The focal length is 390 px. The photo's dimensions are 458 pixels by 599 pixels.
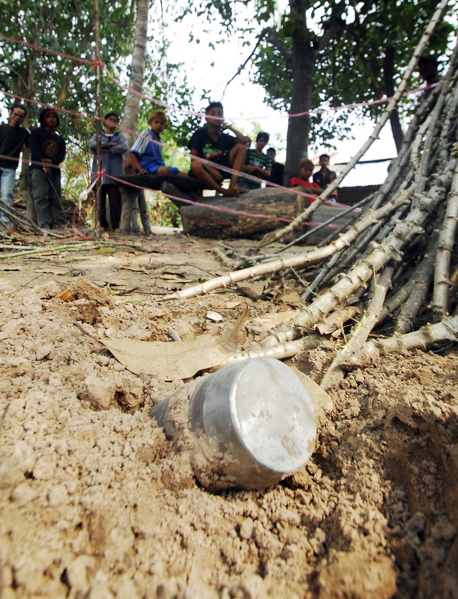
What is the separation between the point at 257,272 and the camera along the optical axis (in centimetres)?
215

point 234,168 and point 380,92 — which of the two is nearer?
point 234,168

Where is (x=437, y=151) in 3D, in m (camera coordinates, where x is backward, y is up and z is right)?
(-2.70, 1.02, 1.44)

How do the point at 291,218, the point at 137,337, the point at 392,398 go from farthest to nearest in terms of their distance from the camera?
the point at 291,218
the point at 137,337
the point at 392,398

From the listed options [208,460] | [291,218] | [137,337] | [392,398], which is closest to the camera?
[208,460]

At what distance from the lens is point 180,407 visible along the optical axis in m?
1.07

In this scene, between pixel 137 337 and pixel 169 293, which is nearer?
pixel 137 337

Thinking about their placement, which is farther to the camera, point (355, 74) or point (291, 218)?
point (355, 74)

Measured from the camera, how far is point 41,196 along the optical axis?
5.40 m

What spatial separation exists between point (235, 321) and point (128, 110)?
6.20 m

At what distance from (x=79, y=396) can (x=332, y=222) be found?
13.6ft

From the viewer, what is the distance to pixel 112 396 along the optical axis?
1.24m

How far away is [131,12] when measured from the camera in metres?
9.43

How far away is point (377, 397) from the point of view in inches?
49.3

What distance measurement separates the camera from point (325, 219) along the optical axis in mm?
4871

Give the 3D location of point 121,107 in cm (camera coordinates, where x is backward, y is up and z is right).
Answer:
(-1007, 496, -277)

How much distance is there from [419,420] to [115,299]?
5.58ft

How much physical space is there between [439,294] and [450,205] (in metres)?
0.57

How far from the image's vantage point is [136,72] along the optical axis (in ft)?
22.4

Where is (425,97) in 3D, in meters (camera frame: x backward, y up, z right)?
(-3.79, 1.96, 1.90)

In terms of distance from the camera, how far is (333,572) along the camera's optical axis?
0.71 metres

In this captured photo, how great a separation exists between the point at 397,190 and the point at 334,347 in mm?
1650

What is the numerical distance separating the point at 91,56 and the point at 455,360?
995cm
